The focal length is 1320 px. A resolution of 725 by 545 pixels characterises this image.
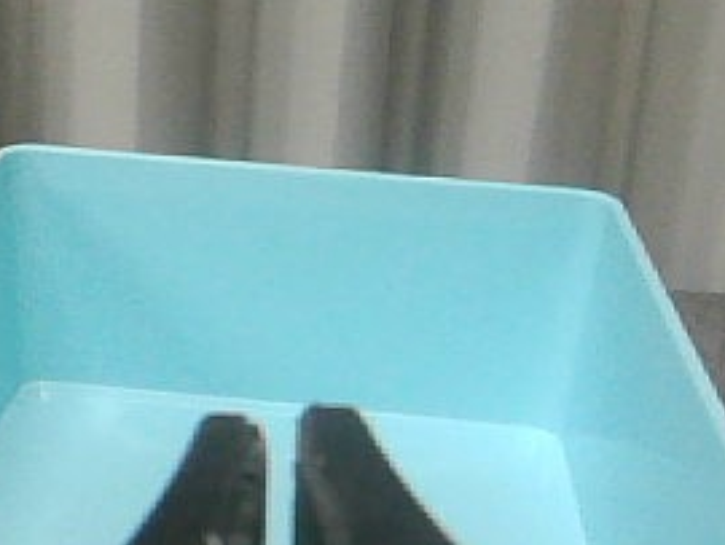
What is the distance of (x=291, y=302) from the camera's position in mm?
517

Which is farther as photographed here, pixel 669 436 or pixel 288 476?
pixel 669 436

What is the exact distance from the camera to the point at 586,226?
50.2 cm

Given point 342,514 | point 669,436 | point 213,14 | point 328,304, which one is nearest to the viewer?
point 342,514

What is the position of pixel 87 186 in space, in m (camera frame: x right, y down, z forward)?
(-0.106, -0.033, 0.503)

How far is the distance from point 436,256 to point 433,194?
25mm

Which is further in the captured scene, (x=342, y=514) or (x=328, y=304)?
(x=328, y=304)

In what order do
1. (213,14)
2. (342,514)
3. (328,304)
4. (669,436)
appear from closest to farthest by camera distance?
(342,514) → (669,436) → (328,304) → (213,14)

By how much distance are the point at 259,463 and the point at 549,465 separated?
42.1 cm

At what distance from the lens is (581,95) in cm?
68.7

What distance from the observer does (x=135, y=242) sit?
511 millimetres

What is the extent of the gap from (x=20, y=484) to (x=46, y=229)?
10.2cm

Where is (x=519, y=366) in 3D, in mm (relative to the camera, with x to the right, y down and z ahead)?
(61, 36, 524)

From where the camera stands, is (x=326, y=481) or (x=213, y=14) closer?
(x=326, y=481)

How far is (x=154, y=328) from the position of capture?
1.716 feet

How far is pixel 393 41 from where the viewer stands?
0.68m

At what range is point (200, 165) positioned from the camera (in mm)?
500

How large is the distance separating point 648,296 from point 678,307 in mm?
282

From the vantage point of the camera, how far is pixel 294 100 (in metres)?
0.68

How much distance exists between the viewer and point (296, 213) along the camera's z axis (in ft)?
1.66

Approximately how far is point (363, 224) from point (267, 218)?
0.122 ft

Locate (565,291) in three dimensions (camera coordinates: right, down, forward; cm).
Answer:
(7.7, 0.7, 51.2)

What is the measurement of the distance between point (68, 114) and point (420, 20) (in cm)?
19.0
